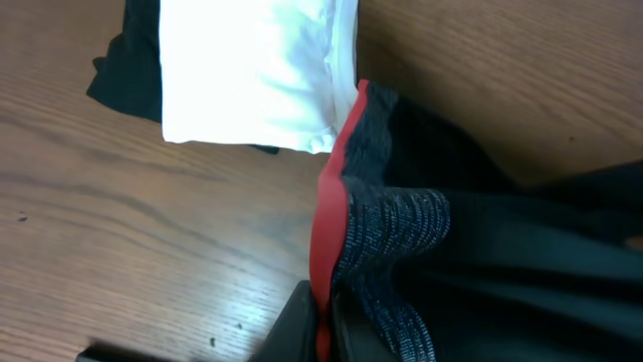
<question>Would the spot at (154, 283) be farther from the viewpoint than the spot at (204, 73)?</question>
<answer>Yes.</answer>
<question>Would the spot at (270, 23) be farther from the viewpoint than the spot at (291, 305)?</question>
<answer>Yes.</answer>
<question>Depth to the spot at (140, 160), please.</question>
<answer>35.2cm.</answer>
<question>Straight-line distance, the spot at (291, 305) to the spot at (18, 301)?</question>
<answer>41.6cm.</answer>
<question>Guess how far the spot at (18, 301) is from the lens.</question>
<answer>33.6cm.</answer>
